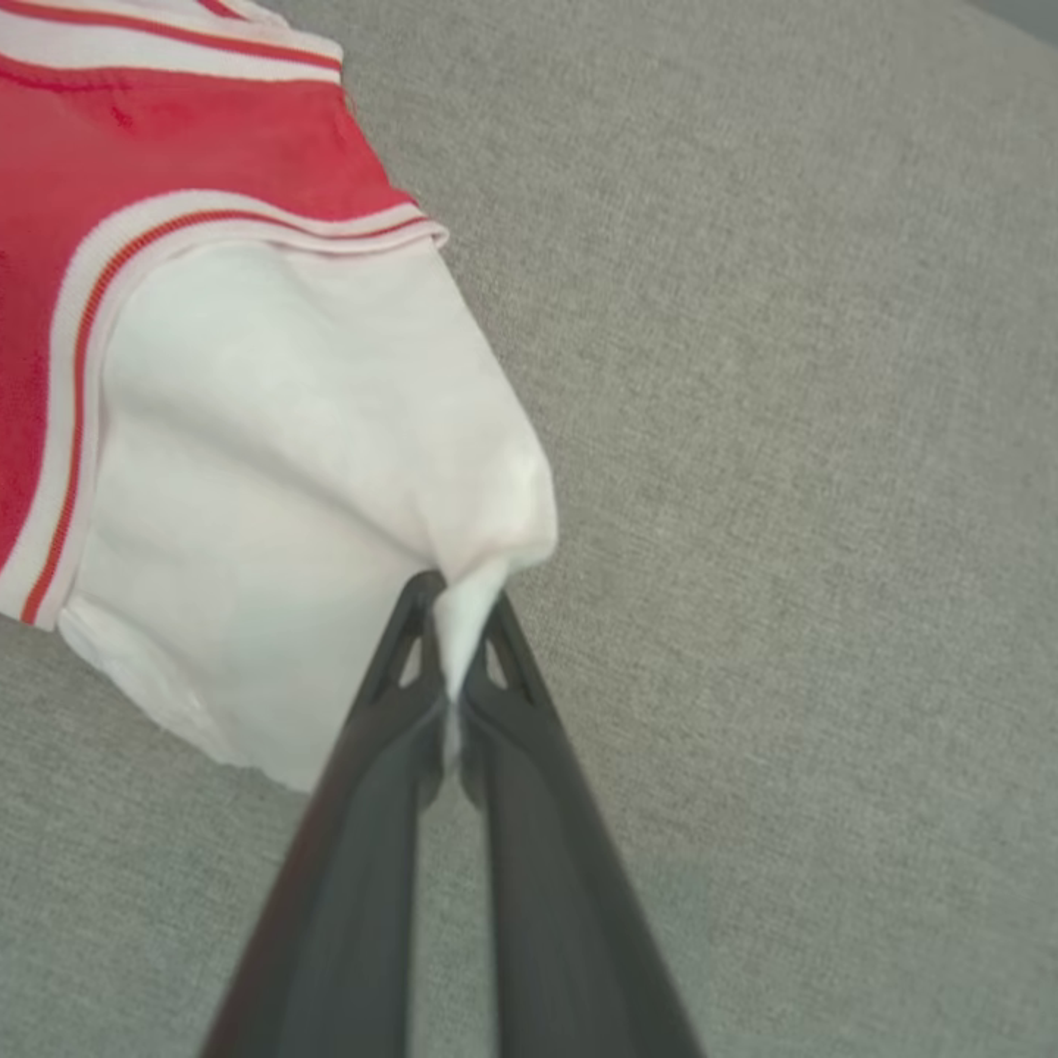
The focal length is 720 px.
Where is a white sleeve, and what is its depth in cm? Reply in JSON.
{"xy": [281, 485], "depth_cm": 14.9}
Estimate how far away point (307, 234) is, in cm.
17.7
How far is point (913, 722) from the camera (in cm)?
19.2
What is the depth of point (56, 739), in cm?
17.3
